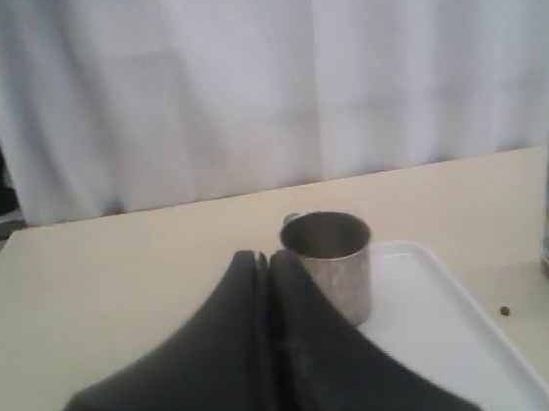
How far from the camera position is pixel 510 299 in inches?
18.62

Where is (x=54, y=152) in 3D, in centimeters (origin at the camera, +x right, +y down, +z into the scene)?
(-30.6, -7.4, 67.4)

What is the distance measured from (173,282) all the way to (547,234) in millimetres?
390

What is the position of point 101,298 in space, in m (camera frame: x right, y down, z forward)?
(-0.192, 0.103, 0.546)

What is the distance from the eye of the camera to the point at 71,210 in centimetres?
72.4

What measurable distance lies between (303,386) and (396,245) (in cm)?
51.9

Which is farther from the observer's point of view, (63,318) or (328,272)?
(63,318)

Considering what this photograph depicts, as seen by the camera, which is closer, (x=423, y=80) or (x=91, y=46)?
(x=91, y=46)

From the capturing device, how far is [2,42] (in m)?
0.590

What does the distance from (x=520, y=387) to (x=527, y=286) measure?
139mm

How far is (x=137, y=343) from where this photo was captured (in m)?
0.472

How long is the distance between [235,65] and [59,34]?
222 millimetres

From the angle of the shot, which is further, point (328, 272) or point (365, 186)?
point (365, 186)

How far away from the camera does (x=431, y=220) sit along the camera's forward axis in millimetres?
626

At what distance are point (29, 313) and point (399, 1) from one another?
0.595 metres

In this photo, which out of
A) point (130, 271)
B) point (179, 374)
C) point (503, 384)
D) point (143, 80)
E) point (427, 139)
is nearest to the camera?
point (179, 374)

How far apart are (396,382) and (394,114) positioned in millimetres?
701

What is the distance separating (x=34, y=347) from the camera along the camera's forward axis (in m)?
0.482

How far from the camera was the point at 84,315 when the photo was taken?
521 mm

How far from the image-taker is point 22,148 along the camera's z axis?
0.664 m

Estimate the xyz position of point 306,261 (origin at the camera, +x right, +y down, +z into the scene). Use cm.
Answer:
(2.7, 4.8, 42.0)

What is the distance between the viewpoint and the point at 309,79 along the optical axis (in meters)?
0.676

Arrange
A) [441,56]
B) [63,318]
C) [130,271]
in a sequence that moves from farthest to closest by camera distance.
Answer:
[441,56]
[130,271]
[63,318]
